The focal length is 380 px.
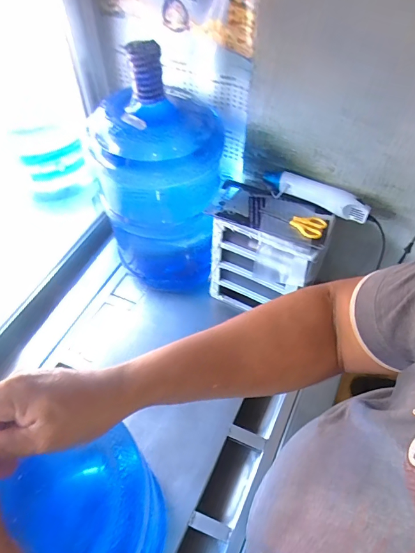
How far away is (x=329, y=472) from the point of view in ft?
1.068

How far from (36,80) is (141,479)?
782 millimetres

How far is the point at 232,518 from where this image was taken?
653 mm

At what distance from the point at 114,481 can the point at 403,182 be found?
75.1cm

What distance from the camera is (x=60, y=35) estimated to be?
30.10 inches

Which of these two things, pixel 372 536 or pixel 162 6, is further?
pixel 162 6

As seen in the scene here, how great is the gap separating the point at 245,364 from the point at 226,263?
49.0 centimetres

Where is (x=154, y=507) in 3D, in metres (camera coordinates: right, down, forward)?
(-0.088, 0.385, 0.596)

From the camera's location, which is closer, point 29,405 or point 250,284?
point 29,405

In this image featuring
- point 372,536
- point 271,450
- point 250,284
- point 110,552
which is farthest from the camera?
point 250,284

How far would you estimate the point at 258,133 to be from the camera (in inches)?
30.09

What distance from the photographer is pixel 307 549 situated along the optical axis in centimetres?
27.6

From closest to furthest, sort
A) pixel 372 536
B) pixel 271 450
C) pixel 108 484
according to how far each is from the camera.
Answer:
1. pixel 372 536
2. pixel 108 484
3. pixel 271 450

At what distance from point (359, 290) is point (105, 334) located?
2.141ft

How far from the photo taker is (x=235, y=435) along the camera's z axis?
2.386ft

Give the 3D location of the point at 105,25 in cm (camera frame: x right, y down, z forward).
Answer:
(-18.2, -45.3, 77.8)

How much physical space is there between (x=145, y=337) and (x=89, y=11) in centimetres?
62.0

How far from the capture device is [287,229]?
72.5cm

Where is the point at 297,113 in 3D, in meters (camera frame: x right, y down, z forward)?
(0.165, -0.287, 0.708)

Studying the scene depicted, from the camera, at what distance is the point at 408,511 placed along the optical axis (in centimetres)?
23.9

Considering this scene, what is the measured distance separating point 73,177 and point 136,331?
1.204ft

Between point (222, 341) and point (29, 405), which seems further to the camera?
point (222, 341)

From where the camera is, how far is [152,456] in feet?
2.287
